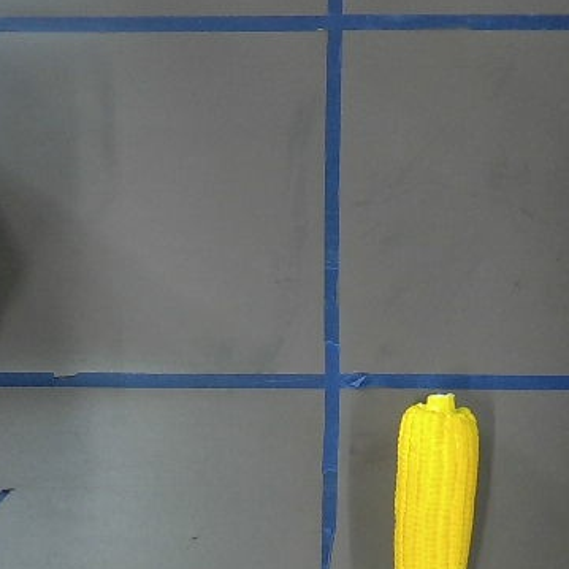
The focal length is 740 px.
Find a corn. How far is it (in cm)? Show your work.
Pixel: (436, 471)
Endpoints: (394, 534), (470, 539)
Apparent size = sqrt((470 - 394)^2 + (539 - 534)^2) = 76 px
Physical size ≈ 4.8 cm
Depth = focal length * physical size / apparent size = 740 * 4.8 / 76 = 46.7 cm
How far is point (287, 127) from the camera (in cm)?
49.0
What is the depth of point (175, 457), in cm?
50.4
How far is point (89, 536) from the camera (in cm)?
50.9
